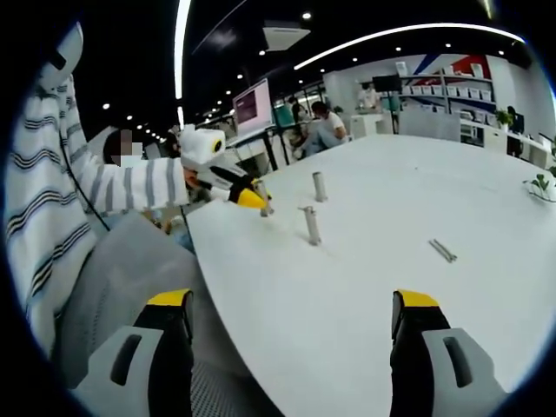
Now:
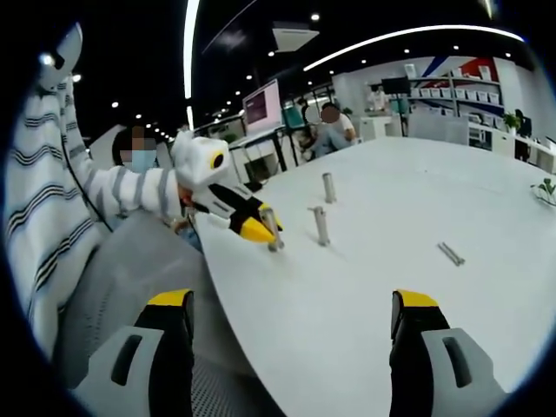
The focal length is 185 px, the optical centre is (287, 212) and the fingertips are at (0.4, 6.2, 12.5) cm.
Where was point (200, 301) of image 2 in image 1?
[197, 302]
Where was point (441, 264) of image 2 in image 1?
[433, 261]
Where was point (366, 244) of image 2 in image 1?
[357, 242]
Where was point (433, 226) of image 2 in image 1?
[423, 223]
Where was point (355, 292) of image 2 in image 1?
[348, 291]
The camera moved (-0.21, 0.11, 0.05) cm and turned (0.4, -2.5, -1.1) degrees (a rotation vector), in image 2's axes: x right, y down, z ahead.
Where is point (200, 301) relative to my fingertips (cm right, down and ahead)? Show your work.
In image 1: (197, 302)
Lens distortion: too large to triangulate
Estimated depth ≈ 23.1 cm
Right of the camera ≈ -13.0 cm
Down from the camera ≈ 13.4 cm
From the fingertips = (right, down, depth) - fingertips = (-13.0, 13.4, 23.1) - (0.4, 6.2, 12.5) = (-13.4, 7.2, 10.6) cm
Between the fingers? no
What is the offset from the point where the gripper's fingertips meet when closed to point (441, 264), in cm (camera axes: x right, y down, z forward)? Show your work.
In image 1: (433, 261)
Lens distortion: too large to triangulate
Estimated depth ≈ 17.1 cm
Right of the camera ≈ 20.2 cm
Down from the camera ≈ 6.8 cm
From the fingertips = (right, down, depth) - fingertips = (20.2, 6.8, 17.1) - (0.4, 6.2, 12.5) = (19.8, 0.6, 4.6) cm
Between the fingers? no
